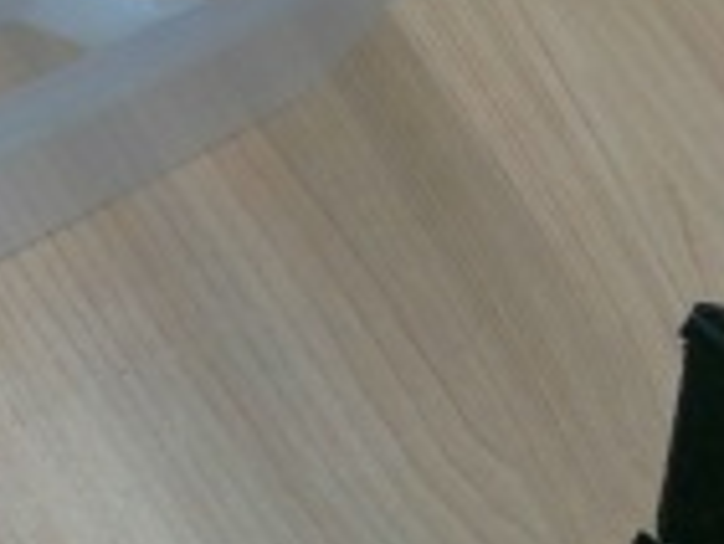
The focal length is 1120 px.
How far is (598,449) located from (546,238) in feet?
0.187

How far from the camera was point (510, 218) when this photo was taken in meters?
0.310

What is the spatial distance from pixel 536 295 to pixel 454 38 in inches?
2.96

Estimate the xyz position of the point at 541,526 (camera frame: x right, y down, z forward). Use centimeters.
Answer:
(4.3, 6.3, 28.4)

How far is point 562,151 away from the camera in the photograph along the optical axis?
1.061 ft

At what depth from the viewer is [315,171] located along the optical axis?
288 mm

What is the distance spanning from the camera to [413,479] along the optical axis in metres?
0.273

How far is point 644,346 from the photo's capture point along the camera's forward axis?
31.5 cm

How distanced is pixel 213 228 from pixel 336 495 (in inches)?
2.77

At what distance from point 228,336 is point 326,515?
48mm

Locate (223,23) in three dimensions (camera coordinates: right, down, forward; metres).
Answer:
(-0.025, -0.044, 0.198)

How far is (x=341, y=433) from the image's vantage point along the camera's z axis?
10.58 inches

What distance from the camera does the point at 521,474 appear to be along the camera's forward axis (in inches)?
11.27

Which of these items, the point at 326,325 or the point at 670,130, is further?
the point at 670,130

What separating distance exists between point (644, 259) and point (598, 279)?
0.017 meters

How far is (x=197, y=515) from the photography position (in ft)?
0.810

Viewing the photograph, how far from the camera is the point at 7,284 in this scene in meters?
0.245

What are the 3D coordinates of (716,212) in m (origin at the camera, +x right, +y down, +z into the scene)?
(0.099, -0.017, 0.340)

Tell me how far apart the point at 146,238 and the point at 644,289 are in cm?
14.0
